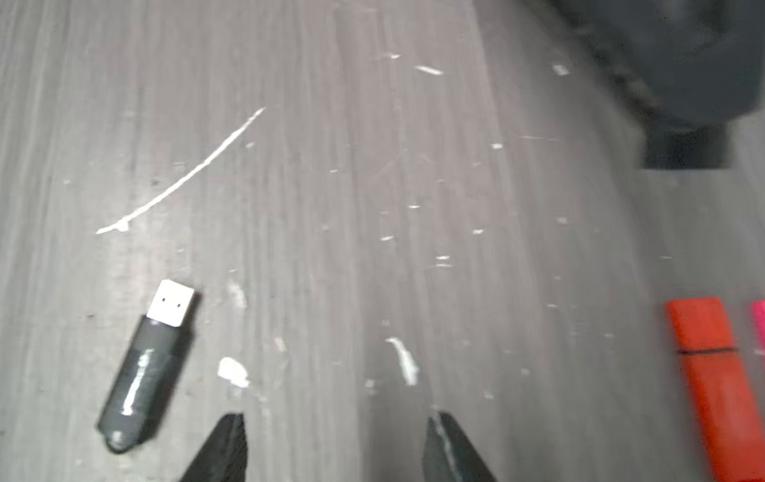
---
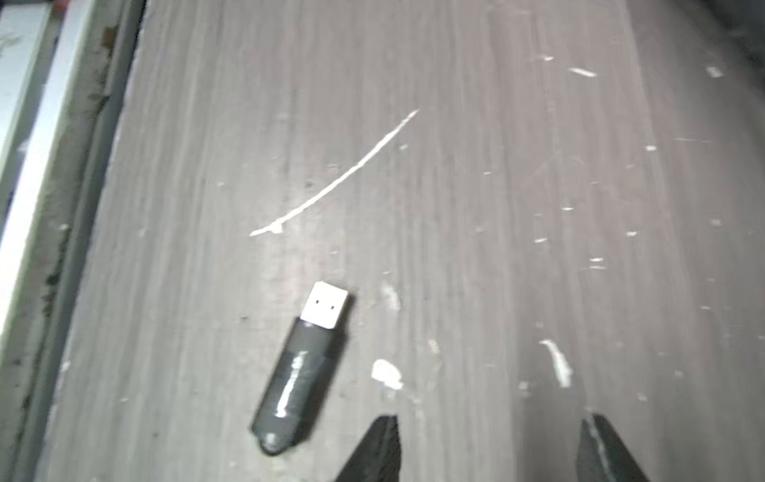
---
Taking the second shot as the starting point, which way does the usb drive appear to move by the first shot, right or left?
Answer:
Left
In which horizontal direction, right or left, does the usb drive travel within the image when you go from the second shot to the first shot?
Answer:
Left
